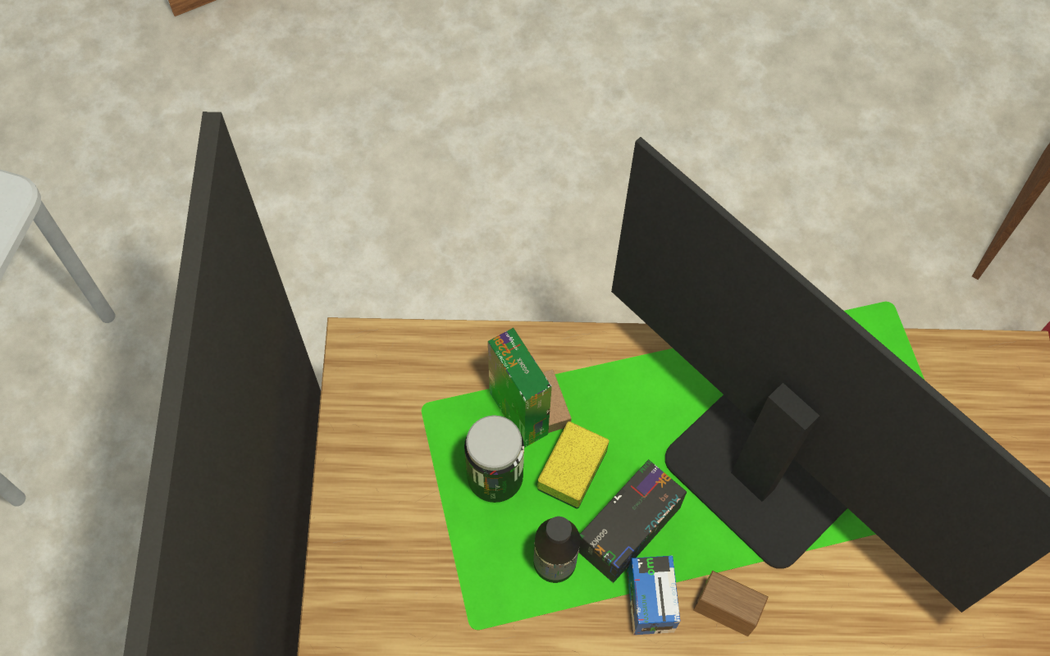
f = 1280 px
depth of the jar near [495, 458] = 156 cm
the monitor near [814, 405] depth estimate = 144 cm
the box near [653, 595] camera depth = 156 cm
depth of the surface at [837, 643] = 161 cm
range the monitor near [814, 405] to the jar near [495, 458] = 39 cm
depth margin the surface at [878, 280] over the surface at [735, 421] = 78 cm
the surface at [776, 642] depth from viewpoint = 161 cm
